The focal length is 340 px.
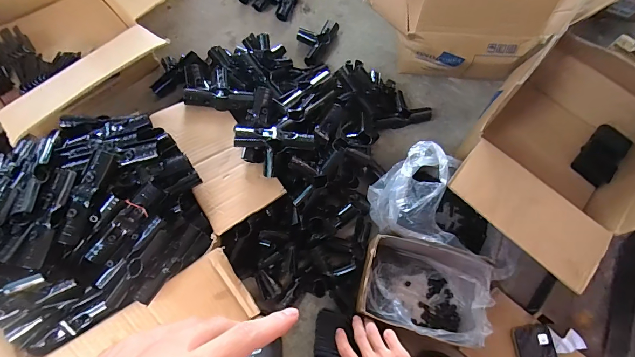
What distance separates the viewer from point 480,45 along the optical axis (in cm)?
76.9

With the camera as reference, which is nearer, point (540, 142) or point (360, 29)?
point (540, 142)

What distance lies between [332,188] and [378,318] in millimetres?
245

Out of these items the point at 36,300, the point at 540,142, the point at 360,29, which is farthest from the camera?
the point at 360,29

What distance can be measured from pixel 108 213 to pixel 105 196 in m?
0.026

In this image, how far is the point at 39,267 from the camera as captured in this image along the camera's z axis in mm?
442

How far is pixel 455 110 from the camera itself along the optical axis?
2.726ft

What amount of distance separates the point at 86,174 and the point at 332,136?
0.387 metres

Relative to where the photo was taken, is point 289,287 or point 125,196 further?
point 289,287

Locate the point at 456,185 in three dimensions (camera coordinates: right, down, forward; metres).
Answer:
(0.239, 0.012, 0.588)

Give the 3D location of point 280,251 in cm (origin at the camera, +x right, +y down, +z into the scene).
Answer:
(-6.6, 13.0, 61.4)

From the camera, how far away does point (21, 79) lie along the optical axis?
0.715m

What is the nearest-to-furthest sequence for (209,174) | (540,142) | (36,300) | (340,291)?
(36,300), (209,174), (340,291), (540,142)

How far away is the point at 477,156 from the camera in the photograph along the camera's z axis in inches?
24.23

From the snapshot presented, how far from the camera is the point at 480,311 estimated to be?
0.561 m

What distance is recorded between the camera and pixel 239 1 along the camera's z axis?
92.2cm

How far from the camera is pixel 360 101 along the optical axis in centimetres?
76.5

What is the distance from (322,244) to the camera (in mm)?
646

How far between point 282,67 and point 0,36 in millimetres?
600

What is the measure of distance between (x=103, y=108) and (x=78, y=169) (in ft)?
0.989

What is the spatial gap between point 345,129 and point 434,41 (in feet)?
0.922

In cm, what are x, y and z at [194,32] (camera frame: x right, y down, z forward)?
(-31.0, -37.0, 86.7)

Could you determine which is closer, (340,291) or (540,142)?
(340,291)
